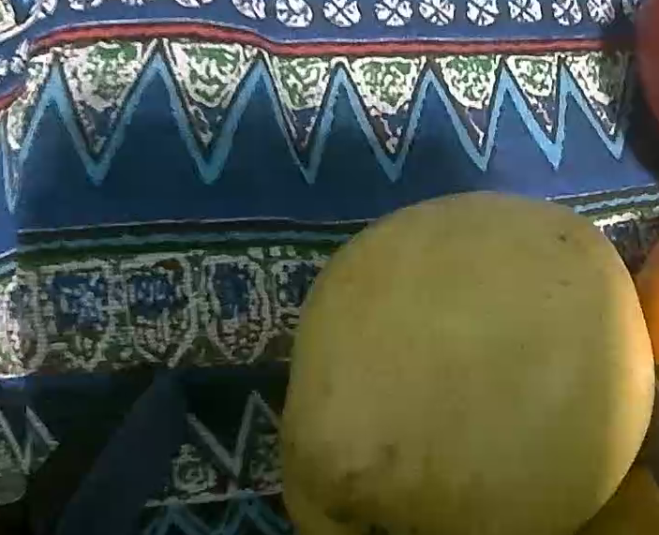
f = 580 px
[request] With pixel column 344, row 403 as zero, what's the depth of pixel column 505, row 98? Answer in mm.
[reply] Roughly 71 mm farther from the camera.
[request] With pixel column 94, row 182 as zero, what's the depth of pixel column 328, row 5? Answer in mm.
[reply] Roughly 25 mm farther from the camera.
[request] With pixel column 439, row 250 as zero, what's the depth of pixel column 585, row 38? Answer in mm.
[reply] Roughly 69 mm farther from the camera.
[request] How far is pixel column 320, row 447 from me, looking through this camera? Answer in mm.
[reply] It's roughly 80 mm from the lens.
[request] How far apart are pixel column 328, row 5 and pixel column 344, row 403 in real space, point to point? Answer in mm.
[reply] About 115 mm.
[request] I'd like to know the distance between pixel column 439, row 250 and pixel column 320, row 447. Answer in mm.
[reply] Close to 34 mm.
